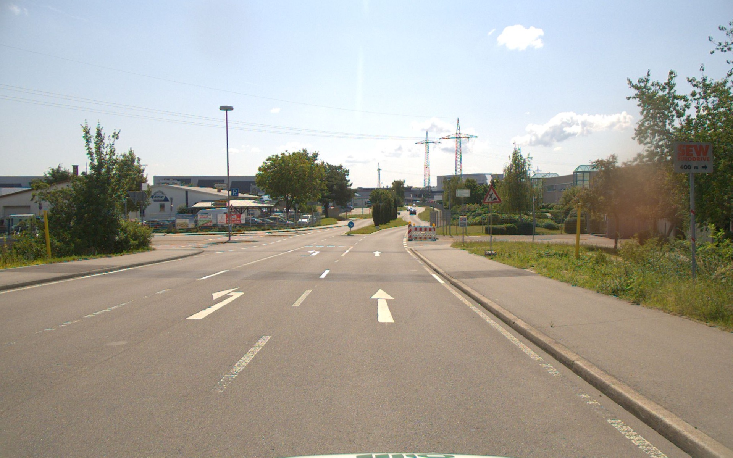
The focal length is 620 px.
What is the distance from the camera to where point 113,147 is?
2755cm

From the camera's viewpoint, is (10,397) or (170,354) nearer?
(10,397)

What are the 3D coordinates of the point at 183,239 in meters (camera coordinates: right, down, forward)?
(-16.61, 1.22, 54.15)

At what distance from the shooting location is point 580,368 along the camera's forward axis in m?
6.59

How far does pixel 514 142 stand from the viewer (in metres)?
63.7

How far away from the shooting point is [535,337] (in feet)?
27.5

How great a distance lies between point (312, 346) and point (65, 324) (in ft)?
13.7

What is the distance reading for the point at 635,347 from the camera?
728cm

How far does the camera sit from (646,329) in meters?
8.37

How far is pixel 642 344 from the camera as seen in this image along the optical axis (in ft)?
24.5

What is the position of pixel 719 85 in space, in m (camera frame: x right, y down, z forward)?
(8.46, -3.25, 15.01)

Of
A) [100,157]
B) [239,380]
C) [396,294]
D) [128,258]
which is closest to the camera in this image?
[239,380]

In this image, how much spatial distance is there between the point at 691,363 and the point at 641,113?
33.7 ft

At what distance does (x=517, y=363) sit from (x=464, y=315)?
368 centimetres

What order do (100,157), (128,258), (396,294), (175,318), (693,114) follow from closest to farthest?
(175,318)
(396,294)
(693,114)
(128,258)
(100,157)

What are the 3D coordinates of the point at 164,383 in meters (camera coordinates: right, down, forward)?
(-2.00, 1.45, 5.93)

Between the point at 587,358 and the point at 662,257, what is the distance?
775cm

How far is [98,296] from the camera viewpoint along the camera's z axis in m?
13.1

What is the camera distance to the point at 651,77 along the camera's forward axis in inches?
647

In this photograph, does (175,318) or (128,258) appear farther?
(128,258)

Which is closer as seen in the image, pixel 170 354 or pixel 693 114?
pixel 170 354

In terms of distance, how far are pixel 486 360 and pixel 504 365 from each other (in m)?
0.29

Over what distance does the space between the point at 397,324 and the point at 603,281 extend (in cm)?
564
